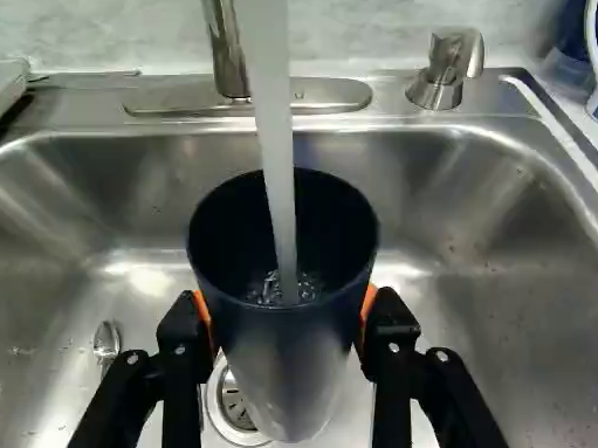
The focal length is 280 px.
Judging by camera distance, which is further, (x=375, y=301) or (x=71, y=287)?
(x=71, y=287)

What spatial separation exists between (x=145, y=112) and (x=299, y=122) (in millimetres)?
162

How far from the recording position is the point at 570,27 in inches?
11.36

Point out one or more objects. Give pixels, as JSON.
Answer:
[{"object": "drain", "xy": [235, 404]}, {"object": "cup", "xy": [291, 357]}]

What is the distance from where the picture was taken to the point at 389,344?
124 millimetres

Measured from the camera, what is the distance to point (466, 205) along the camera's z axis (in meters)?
0.32

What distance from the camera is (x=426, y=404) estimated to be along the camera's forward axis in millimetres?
117

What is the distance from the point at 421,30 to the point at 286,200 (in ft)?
1.10

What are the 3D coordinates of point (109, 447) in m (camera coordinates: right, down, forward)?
(-0.062, 0.073, 0.087)

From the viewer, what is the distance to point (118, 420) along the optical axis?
0.09 metres

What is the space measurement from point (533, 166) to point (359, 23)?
23.0 cm

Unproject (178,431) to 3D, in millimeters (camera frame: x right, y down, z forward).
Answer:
(-40, 69, 90)

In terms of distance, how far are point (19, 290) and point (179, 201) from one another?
7.99 inches

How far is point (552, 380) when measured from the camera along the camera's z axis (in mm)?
238

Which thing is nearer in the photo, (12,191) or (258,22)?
(258,22)

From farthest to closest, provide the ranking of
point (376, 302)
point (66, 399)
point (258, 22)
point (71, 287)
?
point (71, 287)
point (66, 399)
point (376, 302)
point (258, 22)

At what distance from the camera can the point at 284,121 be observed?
0.08 meters

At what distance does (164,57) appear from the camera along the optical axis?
33.4cm
